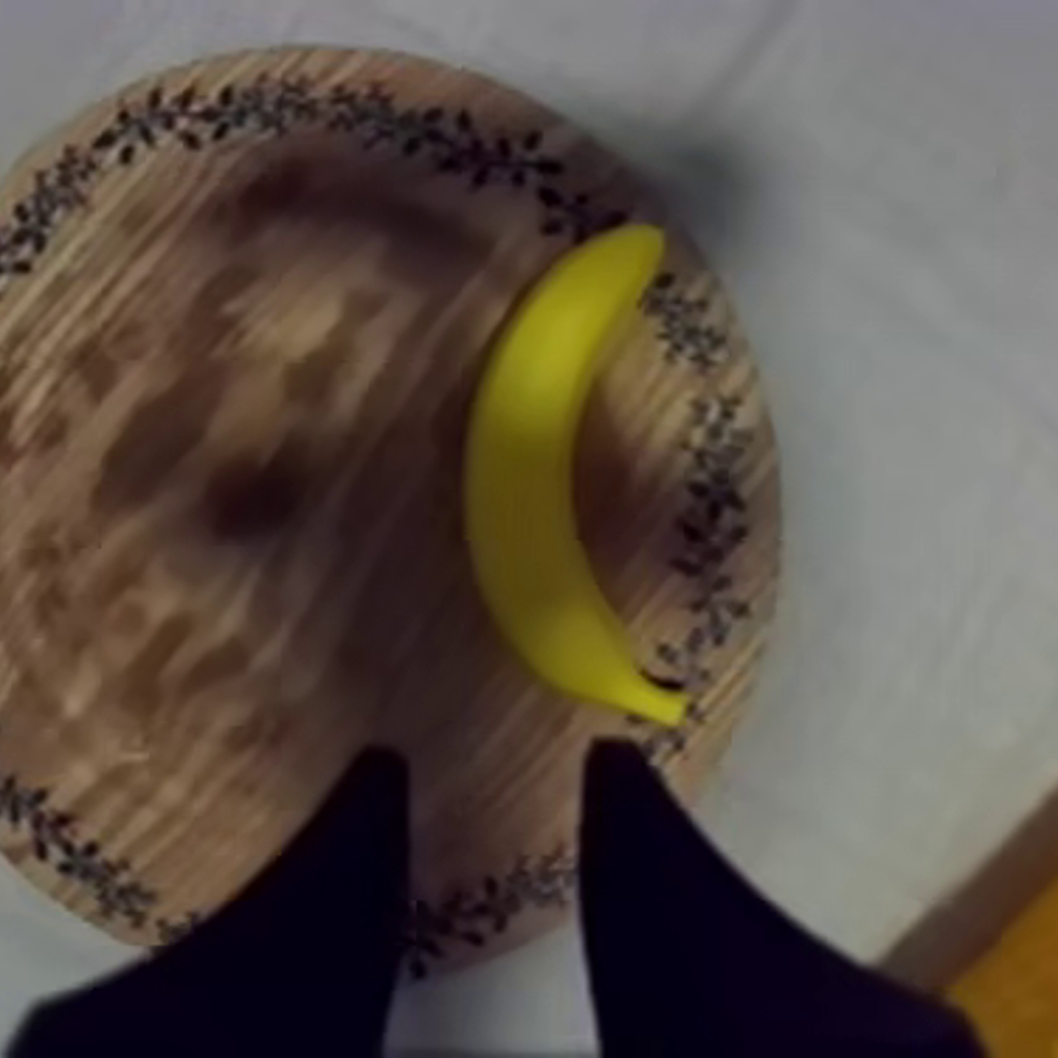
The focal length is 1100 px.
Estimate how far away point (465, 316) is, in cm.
33.4
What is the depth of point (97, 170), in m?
0.32
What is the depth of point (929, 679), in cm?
34.9
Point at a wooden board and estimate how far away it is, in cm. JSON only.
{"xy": [175, 600], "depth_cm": 33.7}
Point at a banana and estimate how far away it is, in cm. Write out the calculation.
Position in the image: (550, 609)
Endpoints: (558, 263), (579, 696)
Size in the image = √((579 − 558)² + (696 − 263)²) = 434 px
Physical size ≈ 12.4 cm
Depth = focal length × physical size ÷ size in the image = 1100 × 12.4 ÷ 434 = 31.4 cm
